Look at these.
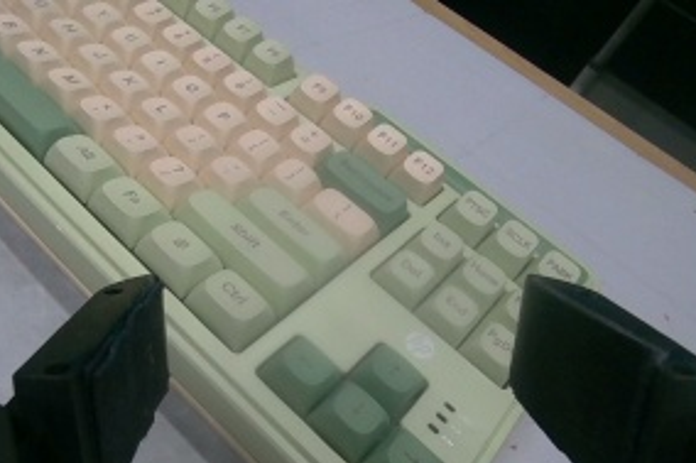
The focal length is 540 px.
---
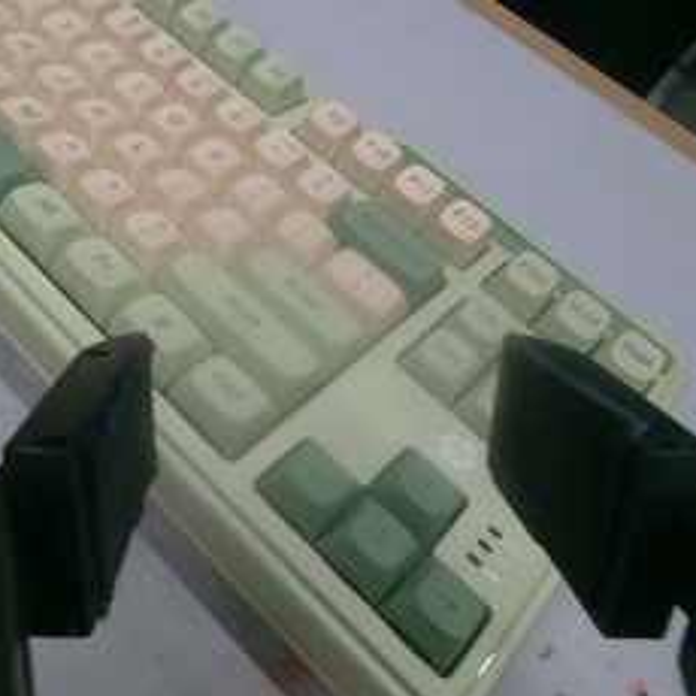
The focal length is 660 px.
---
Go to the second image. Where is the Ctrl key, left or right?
Left.

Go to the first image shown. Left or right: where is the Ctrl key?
Left.

